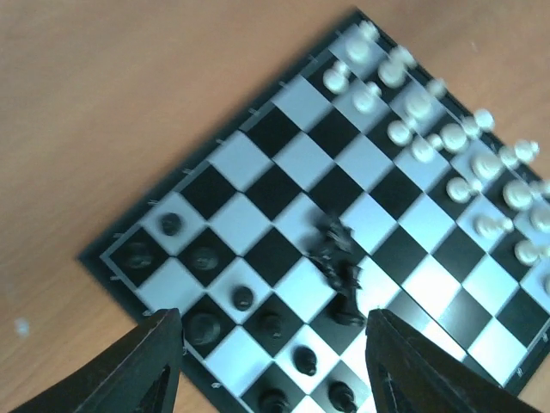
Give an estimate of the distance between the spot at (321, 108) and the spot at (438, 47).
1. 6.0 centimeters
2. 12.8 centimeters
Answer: 2.
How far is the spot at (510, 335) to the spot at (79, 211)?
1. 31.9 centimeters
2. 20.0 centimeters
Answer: 1.
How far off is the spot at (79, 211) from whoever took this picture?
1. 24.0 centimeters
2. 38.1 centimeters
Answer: 1.
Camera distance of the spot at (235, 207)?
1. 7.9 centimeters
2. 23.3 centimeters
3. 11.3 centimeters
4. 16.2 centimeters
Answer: 2.
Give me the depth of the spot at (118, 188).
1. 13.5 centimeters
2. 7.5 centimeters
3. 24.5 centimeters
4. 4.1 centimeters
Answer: 3.
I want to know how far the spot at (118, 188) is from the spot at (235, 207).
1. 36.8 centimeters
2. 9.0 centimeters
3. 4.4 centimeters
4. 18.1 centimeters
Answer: 2.
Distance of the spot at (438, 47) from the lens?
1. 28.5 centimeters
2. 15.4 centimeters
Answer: 1.
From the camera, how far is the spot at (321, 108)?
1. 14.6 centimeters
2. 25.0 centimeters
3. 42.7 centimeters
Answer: 2.
